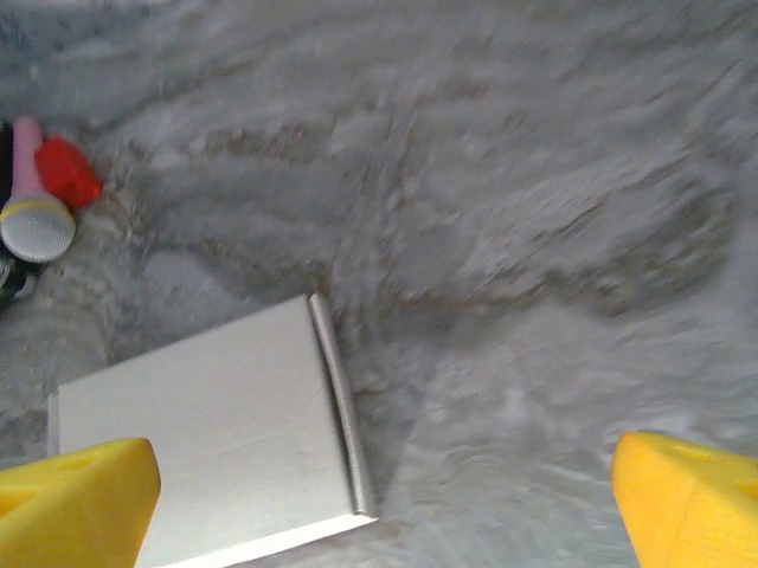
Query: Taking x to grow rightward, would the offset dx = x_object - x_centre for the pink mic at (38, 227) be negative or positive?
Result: Negative
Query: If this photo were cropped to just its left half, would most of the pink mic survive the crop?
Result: Yes
